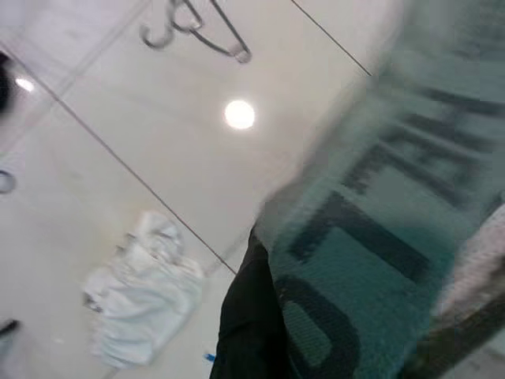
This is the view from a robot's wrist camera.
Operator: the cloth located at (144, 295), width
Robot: 29.7cm.
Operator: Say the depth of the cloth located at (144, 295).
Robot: 68.6cm.
